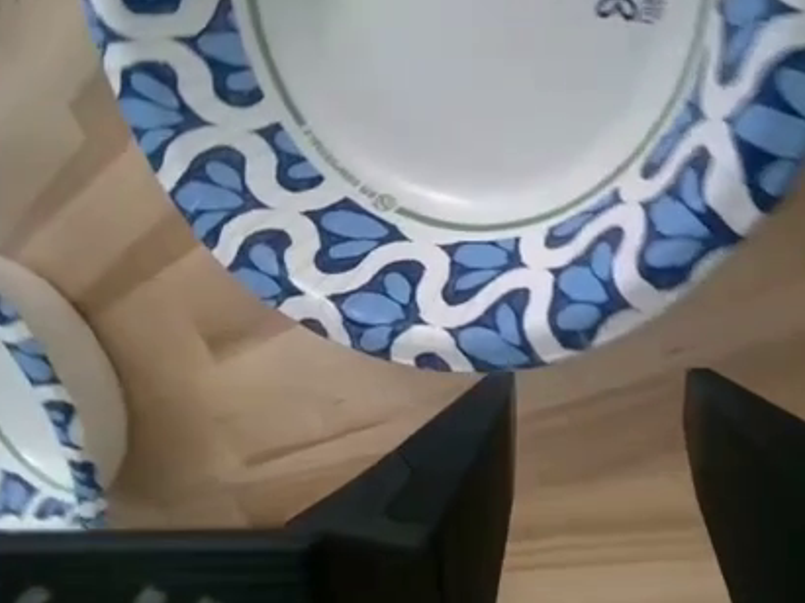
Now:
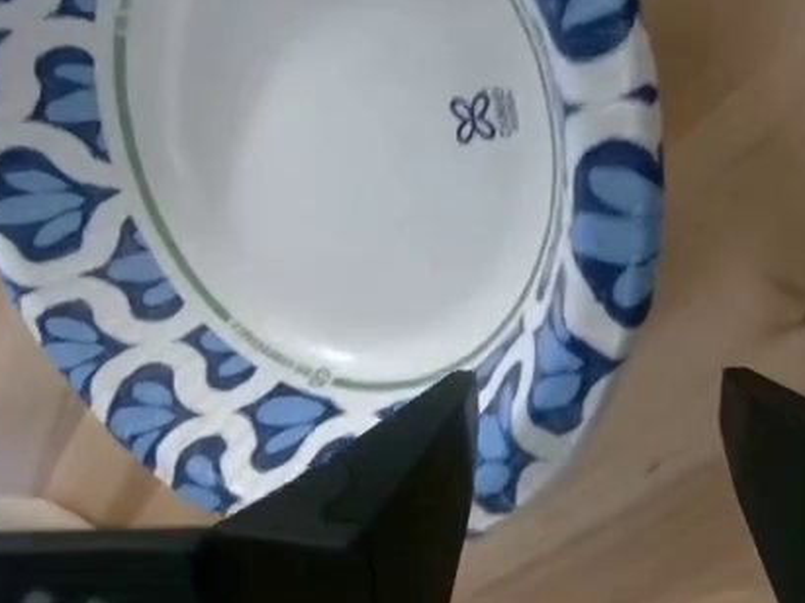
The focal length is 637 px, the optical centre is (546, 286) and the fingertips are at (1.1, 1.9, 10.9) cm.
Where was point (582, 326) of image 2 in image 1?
[724, 202]
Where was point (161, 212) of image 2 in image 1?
out of view
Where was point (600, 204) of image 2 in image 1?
[781, 102]
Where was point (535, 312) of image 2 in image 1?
[641, 186]
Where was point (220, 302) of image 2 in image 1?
[296, 106]
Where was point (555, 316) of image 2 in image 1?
[685, 190]
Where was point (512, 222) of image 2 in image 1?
[623, 105]
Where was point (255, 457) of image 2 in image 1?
[319, 258]
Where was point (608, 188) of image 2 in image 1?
[793, 89]
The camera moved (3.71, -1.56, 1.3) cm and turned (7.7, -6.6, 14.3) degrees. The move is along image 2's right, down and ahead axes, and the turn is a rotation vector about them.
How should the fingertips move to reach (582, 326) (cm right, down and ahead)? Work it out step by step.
Match in image 1: (724, 202)
Lens distortion: small
With the camera's turn undone = (724, 202) rotated by (-7.7, 6.6, -14.3) degrees = (786, 234)
Disparity in x = 786 − 582 = 204 px
Pixels from centre = 786 − 546 = 240 px
Depth = (focal length × move right − pixels from centre × move ahead) / disparity = (637 × 3.71 − 240 × 1.3) / 204 = (2363.27 − 312) / 204 = 2051.27 / 204 = 10.1 cm
Right of the camera = (x − centre x) × depth / focal length = (582 − 546) × 10.1 / 637 = 0.6 cm
Down from the camera = (y − centre y) × depth / focal length = (326 − 286) × 10.1 / 637 = 0.6 cm
From the fingertips = (right, down, depth) − fingertips = (0.6, 0.6, 10.1) − (1.1, 1.9, 10.9) = (-0.5, -1.3, -0.8) cm
Would closing now pinch that exact spot? maybe
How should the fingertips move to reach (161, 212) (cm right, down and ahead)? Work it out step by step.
Match in image 1: out of view, so can't triangulate
Depth ≈ 18.4 cm
Right of the camera = (x − centre x) × depth / focal length = (161 − 546) × 18.4 / 637 = -11.1 cm
Down from the camera = (y − centre y) × depth / focal length = (212 − 286) × 18.4 / 637 = -2.1 cm
From the fingertips = (right, down, depth) − fingertips = (-11.1, -2.1, 18.4) − (1.1, 1.9, 10.9) = (-12.2, -4.0, 7.5) cm
Would closing now pinch that exact spot? no
